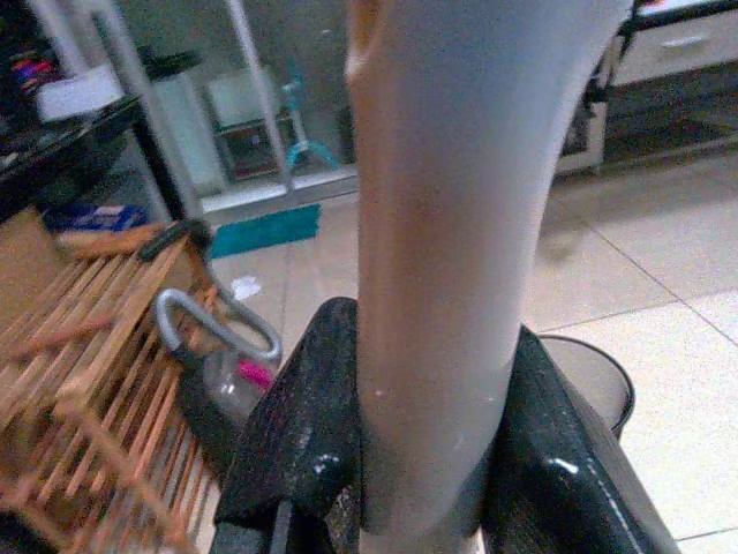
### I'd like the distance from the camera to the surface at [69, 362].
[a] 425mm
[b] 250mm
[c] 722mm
c

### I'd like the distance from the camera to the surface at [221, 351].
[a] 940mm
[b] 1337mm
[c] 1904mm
a

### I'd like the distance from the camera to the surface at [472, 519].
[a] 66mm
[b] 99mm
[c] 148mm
a

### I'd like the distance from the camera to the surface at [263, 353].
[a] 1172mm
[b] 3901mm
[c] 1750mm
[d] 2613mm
a

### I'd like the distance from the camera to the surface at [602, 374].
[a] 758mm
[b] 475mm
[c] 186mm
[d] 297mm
a

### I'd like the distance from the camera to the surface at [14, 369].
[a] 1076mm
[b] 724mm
b

